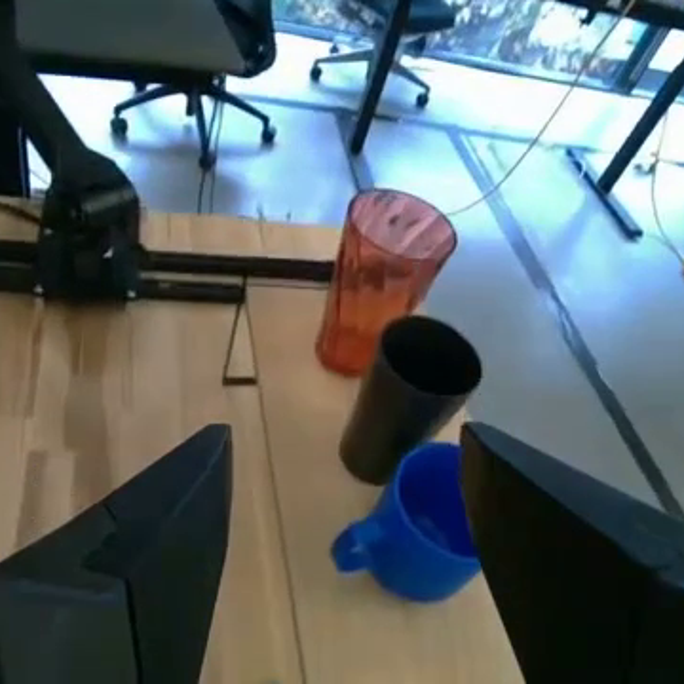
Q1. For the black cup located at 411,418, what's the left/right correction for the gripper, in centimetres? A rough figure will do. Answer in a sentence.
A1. Measured sideways from the fingers, the position of the black cup located at 411,418 is 7 centimetres to the right.

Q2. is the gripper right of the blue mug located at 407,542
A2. No

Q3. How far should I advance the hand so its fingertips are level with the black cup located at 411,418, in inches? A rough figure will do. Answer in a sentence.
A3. The gripper's remaining advance to be level with the black cup located at 411,418 is 12 inches.

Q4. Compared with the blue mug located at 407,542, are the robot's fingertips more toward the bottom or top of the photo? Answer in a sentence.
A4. The robot's fingertips are nearer the top of the photo than the blue mug located at 407,542.

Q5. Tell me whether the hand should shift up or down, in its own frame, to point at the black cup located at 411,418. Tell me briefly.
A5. Go down.

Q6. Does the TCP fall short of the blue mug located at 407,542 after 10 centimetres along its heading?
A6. Yes

